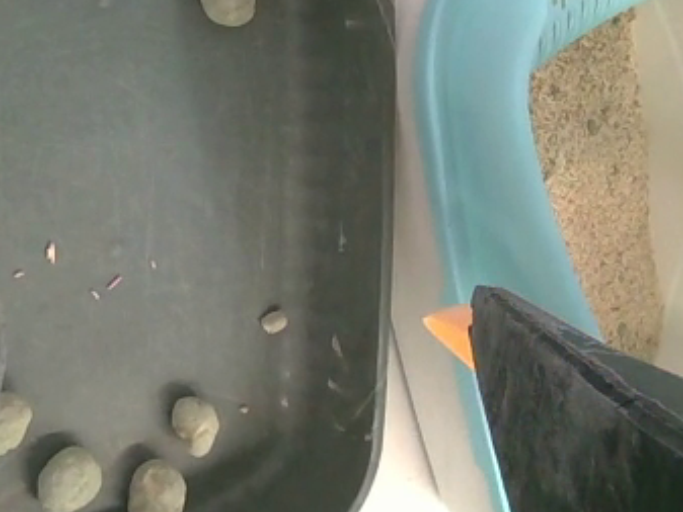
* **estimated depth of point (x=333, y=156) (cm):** 42.5
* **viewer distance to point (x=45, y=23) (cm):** 33.0
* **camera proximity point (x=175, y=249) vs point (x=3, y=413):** point (x=3, y=413)
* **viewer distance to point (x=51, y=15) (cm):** 33.1
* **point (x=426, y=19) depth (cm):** 36.3
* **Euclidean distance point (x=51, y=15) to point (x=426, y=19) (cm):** 17.0
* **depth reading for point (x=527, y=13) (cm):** 37.0
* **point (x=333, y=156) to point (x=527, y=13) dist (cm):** 12.1
